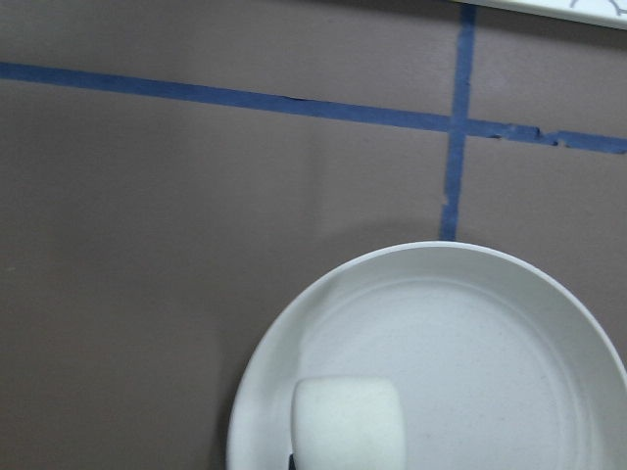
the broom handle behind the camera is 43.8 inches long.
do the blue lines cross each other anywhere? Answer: yes, two of them cross toward the upper right.
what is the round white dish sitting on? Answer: it's sitting on a brownish-grey surface.
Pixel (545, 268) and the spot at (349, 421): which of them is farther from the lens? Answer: Pixel (545, 268)
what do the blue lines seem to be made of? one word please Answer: tape
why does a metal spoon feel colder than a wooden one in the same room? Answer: metal conducts heat away from your hand faster than wood does.
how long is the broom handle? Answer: 43.8 inches
